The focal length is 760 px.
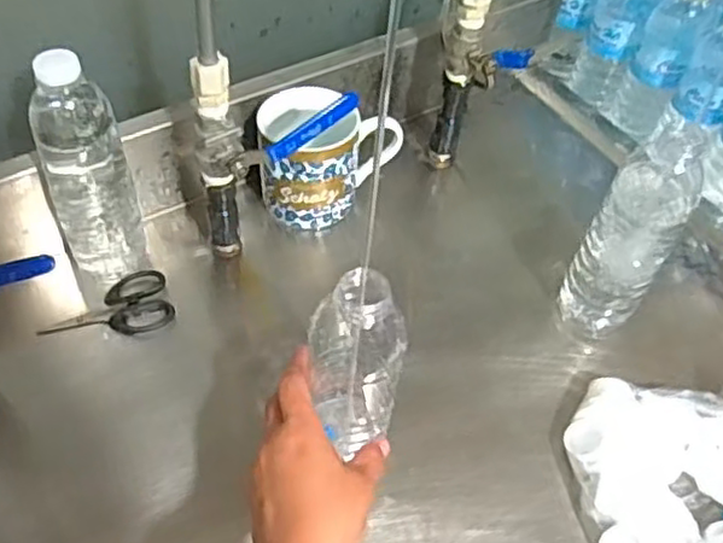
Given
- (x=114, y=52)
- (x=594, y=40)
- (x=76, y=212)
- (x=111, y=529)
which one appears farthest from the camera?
(x=594, y=40)

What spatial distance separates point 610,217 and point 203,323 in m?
0.34

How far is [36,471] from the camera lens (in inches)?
22.67

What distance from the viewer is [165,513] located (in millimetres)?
541

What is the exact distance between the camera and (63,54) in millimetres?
531

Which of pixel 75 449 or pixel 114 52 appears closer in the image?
pixel 75 449

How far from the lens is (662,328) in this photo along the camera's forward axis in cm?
66.8

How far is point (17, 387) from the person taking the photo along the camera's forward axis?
613mm

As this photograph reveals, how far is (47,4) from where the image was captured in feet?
2.08

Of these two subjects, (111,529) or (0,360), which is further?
(0,360)

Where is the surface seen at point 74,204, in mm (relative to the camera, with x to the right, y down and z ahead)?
(-229, -53, 596)

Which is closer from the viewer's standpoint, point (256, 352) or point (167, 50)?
point (256, 352)

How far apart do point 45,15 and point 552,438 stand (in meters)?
0.55

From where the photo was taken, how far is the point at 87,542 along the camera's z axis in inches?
20.96

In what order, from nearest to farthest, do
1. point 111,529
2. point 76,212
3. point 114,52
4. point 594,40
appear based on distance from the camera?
point 111,529 → point 76,212 → point 114,52 → point 594,40

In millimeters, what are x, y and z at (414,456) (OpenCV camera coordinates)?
(40, 141, 583)

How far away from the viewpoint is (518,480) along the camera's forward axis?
590 mm

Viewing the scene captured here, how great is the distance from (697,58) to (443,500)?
492 millimetres

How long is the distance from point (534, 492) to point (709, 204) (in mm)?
367

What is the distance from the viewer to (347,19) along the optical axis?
31.45 inches

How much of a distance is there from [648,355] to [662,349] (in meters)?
0.01

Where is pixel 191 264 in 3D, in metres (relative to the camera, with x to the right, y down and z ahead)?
(-0.153, -0.006, 0.676)

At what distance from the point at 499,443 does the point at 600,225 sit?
188 millimetres
